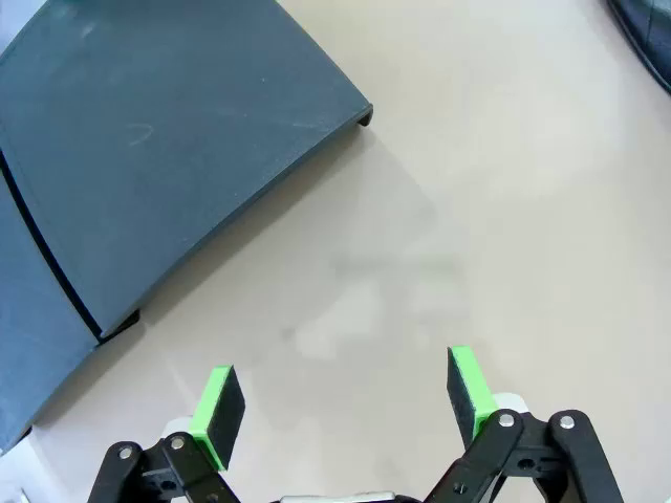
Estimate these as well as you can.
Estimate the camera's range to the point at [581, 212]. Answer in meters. Its depth is about 0.226 m.
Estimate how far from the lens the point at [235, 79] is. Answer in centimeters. It's roughly 19.3 cm from the lens.
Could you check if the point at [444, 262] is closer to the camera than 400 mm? Yes
